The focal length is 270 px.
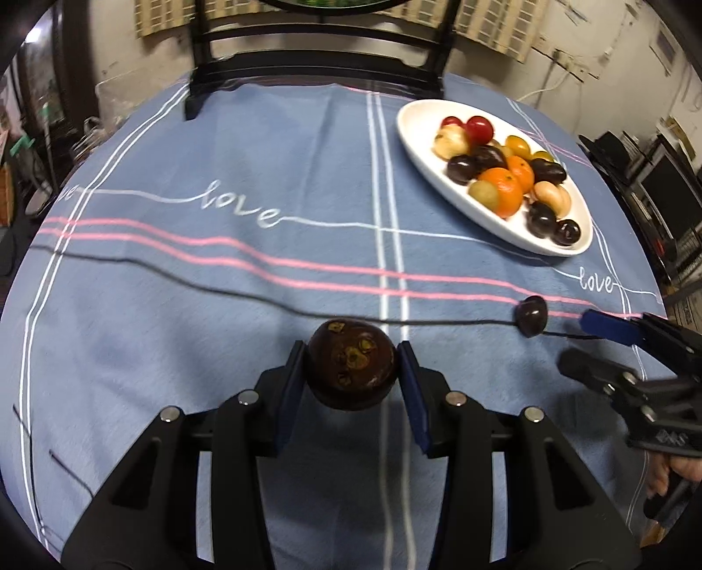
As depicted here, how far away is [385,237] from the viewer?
0.639 ft

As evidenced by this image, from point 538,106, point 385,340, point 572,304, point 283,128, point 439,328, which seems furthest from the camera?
point 538,106

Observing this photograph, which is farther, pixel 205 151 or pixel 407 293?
pixel 205 151

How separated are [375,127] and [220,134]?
0.173 metres

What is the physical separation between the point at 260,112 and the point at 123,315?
26.0 centimetres

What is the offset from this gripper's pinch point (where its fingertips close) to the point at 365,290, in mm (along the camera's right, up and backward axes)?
(10, 27, -41)

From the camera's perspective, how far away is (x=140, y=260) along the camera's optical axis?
0.485 ft

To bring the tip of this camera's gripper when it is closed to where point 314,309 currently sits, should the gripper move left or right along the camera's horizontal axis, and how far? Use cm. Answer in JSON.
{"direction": "left", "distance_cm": 2.1}

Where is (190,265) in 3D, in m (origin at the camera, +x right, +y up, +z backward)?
(-0.106, 0.008, -0.156)

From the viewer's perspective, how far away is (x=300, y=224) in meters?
0.190

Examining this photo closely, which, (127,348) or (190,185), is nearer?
(127,348)

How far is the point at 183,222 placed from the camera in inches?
6.77

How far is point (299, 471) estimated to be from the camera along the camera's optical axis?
0.366 feet

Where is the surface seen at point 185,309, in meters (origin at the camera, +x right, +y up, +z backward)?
(-0.100, -0.019, -0.141)

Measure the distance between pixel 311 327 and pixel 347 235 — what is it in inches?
2.85

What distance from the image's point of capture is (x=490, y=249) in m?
0.206

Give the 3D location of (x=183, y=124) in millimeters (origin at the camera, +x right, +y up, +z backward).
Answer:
(-206, 190, -245)

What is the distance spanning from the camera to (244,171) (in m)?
0.206

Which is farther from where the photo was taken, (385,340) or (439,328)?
(439,328)

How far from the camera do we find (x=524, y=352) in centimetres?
16.4

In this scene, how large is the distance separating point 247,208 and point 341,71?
0.278 m

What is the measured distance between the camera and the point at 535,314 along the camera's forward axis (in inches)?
6.28

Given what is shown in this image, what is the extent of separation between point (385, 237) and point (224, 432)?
6.46 inches

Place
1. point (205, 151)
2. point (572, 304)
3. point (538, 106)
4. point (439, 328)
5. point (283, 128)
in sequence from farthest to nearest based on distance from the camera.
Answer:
point (538, 106) > point (283, 128) > point (205, 151) > point (572, 304) > point (439, 328)

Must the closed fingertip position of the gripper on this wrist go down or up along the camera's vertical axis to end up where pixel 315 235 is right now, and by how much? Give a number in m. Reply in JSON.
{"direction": "up", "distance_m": 0.065}

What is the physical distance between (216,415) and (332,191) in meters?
0.182

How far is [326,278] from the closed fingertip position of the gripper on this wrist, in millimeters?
56
